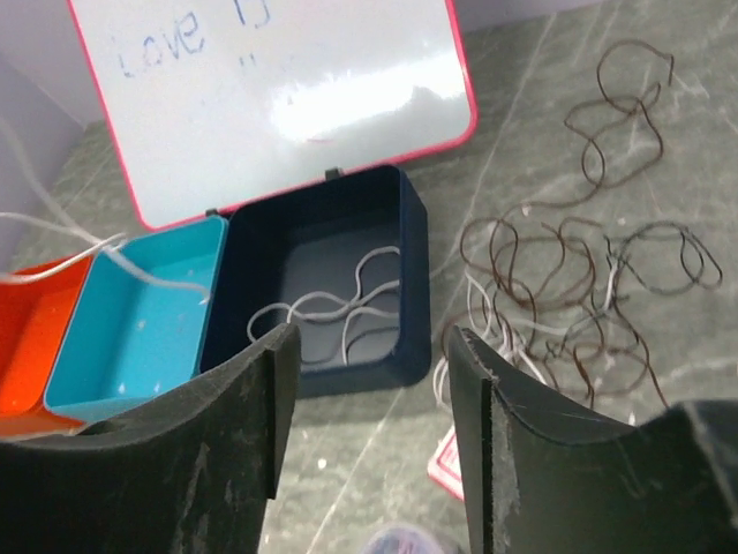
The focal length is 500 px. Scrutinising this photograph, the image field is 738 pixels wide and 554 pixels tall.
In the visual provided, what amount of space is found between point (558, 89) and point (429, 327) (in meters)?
0.265

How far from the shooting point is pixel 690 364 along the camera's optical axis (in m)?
0.313

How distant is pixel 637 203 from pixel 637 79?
13.6cm

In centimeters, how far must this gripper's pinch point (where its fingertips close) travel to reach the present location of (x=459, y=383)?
3.4

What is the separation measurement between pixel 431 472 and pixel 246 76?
1.342 ft

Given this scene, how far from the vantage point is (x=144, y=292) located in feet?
1.937

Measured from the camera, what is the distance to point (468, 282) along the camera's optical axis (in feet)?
1.348

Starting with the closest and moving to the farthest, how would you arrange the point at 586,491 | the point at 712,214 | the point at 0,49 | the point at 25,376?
the point at 586,491 < the point at 712,214 < the point at 25,376 < the point at 0,49

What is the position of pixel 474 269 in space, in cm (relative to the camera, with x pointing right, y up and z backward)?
(8.9, 0.6, -41.6)

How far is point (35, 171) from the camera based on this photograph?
0.833 meters

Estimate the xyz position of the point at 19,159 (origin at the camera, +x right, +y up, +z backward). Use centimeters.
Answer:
(-55.5, 18.6, -81.3)

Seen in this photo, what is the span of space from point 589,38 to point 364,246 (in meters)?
0.305

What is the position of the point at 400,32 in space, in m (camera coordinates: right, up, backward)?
(0.028, 0.214, -0.435)

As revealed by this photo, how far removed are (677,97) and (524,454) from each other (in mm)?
454

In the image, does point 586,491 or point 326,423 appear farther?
point 326,423

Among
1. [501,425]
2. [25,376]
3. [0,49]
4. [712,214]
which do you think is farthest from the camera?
[0,49]

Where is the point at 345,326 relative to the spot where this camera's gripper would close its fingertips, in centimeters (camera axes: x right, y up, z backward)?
(-2.1, -2.4, -28.4)

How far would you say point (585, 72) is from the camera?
1.526 ft

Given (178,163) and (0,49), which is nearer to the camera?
(178,163)

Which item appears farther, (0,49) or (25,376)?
(0,49)

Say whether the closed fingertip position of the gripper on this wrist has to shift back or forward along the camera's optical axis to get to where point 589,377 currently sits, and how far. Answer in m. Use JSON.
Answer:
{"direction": "forward", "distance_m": 0.187}

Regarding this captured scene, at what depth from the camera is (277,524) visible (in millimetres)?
386

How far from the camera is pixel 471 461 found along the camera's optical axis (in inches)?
4.26

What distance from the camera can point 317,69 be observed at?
47.5 cm

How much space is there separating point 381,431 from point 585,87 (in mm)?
360

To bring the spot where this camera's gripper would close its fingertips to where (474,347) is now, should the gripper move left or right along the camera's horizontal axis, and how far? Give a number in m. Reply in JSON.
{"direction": "right", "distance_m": 0.023}

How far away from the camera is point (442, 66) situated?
0.428 meters
